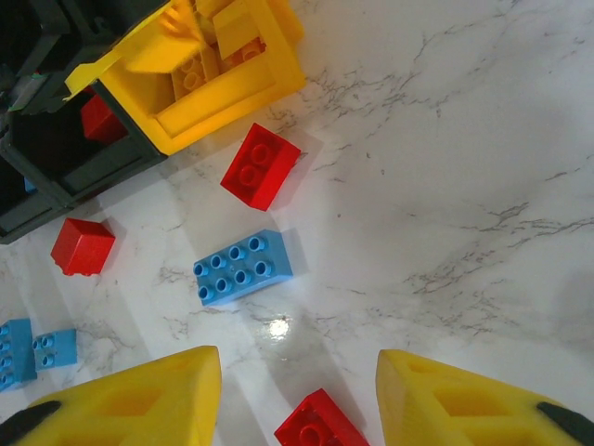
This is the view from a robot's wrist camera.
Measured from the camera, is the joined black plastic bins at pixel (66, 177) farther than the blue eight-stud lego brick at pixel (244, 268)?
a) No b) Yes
b) Yes

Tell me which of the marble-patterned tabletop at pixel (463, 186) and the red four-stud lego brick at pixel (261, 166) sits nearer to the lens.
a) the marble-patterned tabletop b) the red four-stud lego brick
a) the marble-patterned tabletop

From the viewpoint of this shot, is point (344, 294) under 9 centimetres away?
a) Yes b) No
b) No

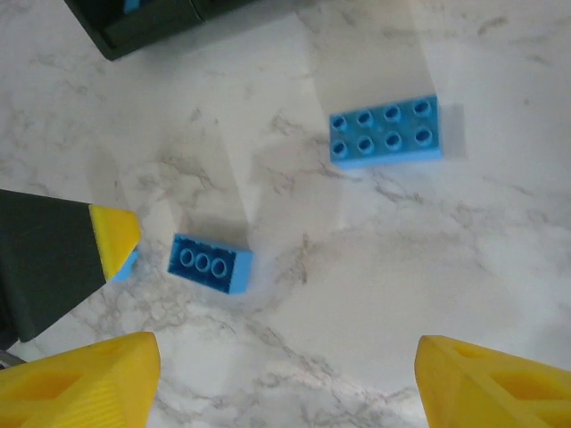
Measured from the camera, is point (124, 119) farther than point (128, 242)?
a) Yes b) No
a) Yes

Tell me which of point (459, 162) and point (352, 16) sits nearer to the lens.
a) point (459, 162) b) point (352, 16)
a) point (459, 162)

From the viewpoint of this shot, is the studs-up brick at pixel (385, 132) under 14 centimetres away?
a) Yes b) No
b) No

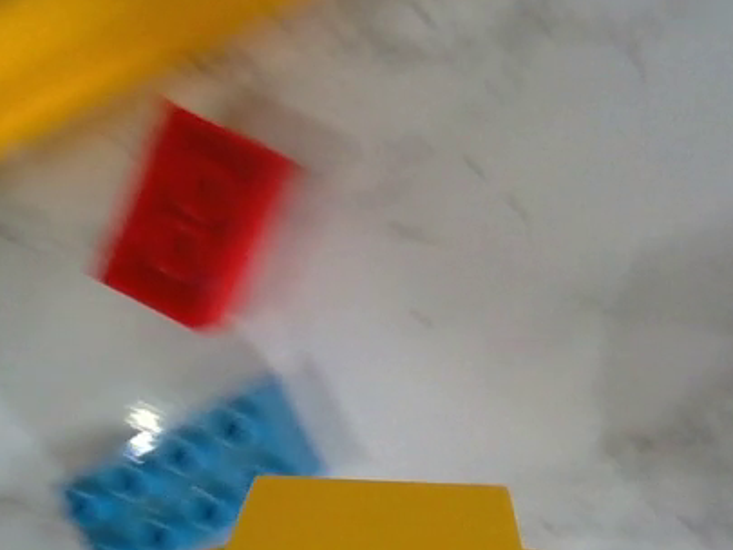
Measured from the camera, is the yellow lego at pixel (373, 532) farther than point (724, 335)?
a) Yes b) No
b) No

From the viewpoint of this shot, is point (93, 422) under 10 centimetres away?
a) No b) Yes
a) No

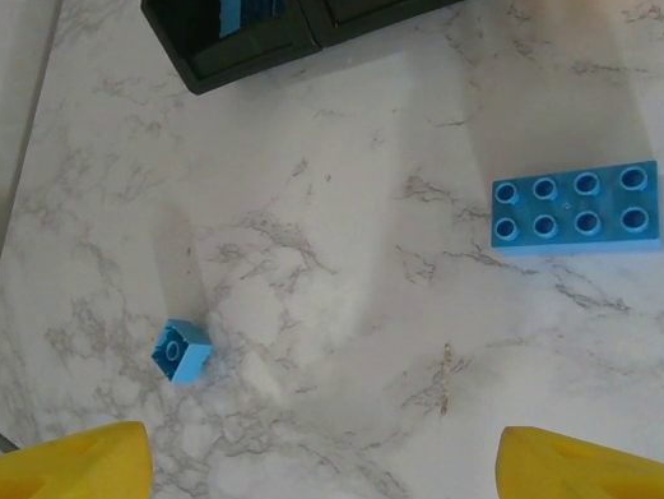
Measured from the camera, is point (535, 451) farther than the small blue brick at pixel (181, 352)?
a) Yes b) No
b) No

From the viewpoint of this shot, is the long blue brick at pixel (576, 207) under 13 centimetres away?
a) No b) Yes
a) No

